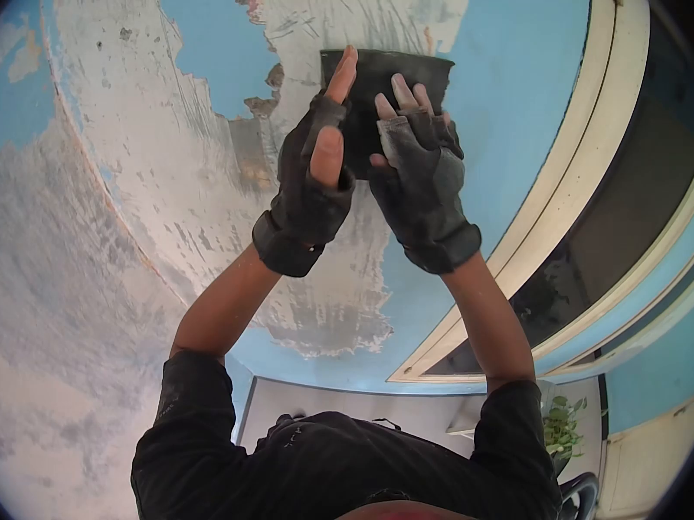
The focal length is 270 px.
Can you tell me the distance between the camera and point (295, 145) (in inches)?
7.32

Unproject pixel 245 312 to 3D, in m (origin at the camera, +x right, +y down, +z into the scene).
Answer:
(-0.125, 0.065, 0.308)

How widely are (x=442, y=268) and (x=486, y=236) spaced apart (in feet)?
0.53

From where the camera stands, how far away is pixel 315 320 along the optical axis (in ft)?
2.16

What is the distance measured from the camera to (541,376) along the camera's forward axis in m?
1.05

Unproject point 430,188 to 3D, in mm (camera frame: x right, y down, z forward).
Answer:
(72, -62, 218)

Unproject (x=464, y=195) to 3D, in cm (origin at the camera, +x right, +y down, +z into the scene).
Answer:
(15.4, -8.2, 31.7)

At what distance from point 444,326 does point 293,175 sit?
601mm

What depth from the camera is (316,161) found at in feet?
0.56

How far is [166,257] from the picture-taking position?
50.4cm

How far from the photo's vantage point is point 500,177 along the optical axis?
285mm

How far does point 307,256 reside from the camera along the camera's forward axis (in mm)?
258

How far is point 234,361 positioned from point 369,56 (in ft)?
4.34

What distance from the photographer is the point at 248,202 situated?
1.199 ft

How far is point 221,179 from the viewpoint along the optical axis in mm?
333
